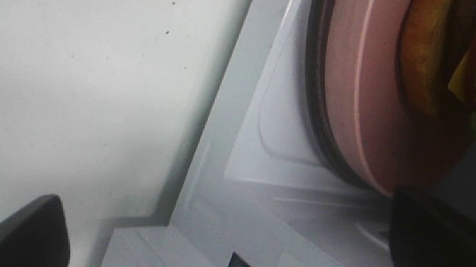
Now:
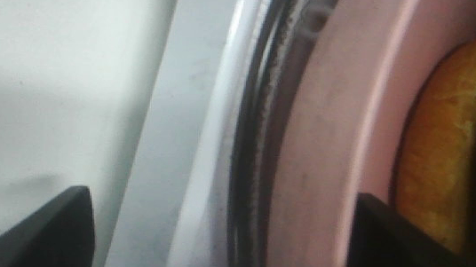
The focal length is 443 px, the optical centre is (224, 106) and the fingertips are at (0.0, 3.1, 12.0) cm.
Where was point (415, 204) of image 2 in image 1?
[411, 39]
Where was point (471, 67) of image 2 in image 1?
out of view
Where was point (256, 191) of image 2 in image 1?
[325, 2]
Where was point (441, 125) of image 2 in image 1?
out of view
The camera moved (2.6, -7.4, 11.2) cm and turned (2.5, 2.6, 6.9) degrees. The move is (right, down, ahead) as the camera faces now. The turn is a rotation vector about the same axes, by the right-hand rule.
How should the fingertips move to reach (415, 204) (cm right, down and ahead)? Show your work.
Match in image 1: (411, 39)
Lens distortion: small
Corrected for the turn = (411, 39) rotated by (-2.5, -2.6, -6.9) degrees = (379, 39)
Shift in y = 39 - 204 = -165 px
Pixels from centre = 39 - 106 = -67 px
Depth = (focal length · move down - pixels from centre · move ahead) / shift = (443 · (-7.4) - (-67) · 11.2) / (-165) = (-3278.2 - (-750.4)) / (-165) = -2527.8 / (-165) = 15.3 cm
Right of the camera = (x - centre x) · depth / focal length = (415 - 224) · 15.3 / 443 = 6.6 cm
Down from the camera = (y - centre y) · depth / focal length = (204 - 106) · 15.3 / 443 = 3.4 cm
From the fingertips = (right, down, depth) - fingertips = (6.6, 3.4, 15.3) - (0.0, 3.1, 12.0) = (6.6, 0.3, 3.3) cm
If I closed now, would that point be between the fingertips? no
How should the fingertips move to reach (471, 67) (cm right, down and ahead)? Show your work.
Match in image 1: out of view, so can't triangulate
Depth by eye ≈ 15.5 cm
Right of the camera ≈ 8.5 cm
Down from the camera ≈ -1.3 cm
From the fingertips = (right, down, depth) - fingertips = (8.5, -1.3, 15.5) - (0.0, 3.1, 12.0) = (8.5, -4.4, 3.5) cm
If I closed now, would that point be between the fingertips? no
